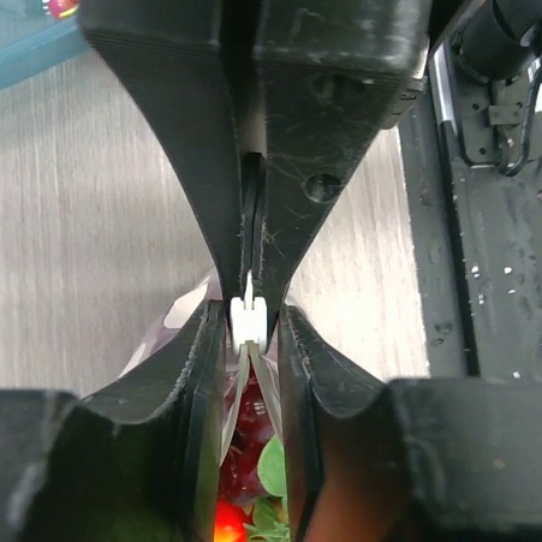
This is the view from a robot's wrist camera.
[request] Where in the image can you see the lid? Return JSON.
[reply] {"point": null}
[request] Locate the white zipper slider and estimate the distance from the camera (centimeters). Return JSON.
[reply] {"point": [249, 314], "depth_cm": 13.2}
